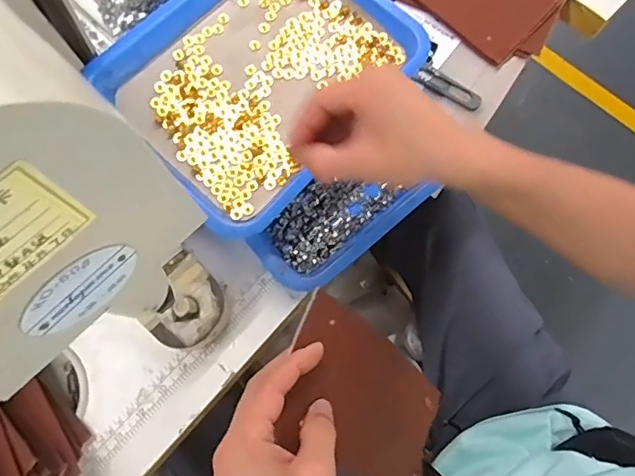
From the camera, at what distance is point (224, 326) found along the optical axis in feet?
1.538

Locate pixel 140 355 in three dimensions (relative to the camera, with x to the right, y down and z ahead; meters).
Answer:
(-0.158, 0.106, 0.461)

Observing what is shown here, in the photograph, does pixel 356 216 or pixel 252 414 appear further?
pixel 356 216

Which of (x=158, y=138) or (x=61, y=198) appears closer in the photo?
(x=61, y=198)

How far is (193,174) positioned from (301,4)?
8.35 inches

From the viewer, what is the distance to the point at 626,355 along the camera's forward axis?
0.570 m

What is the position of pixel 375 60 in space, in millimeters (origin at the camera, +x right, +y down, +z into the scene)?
(59, -180, 496)

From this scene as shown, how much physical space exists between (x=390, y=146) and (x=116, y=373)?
1.053ft

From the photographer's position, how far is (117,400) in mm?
456

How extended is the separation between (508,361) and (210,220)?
0.397 metres

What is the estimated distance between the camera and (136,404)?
0.455 metres

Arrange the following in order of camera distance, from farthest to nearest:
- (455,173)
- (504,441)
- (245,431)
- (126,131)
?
(504,441) > (455,173) > (245,431) > (126,131)

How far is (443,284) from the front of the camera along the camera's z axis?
0.628 meters

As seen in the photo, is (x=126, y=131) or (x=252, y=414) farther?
(x=252, y=414)

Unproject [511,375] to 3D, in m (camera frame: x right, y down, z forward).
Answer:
(0.234, 0.165, 0.594)

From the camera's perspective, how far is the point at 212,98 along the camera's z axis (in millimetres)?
483

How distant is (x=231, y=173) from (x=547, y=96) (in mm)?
1126

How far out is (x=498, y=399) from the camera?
60.0 centimetres

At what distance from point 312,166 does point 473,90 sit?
10.14 inches

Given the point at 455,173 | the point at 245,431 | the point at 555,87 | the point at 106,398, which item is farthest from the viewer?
the point at 555,87

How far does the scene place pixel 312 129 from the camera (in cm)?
34.3

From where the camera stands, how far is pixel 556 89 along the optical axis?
1288 mm
